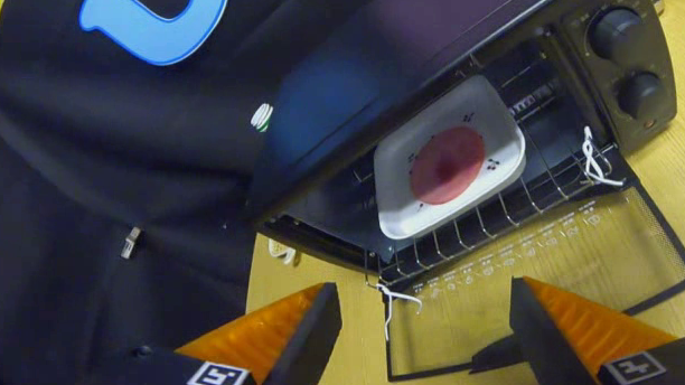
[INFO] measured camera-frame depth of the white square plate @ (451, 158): 0.299 m.
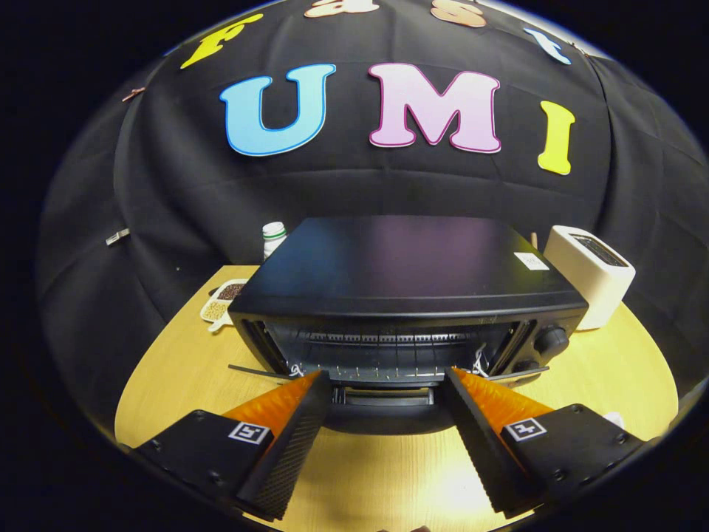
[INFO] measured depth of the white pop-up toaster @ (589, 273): 0.276 m.
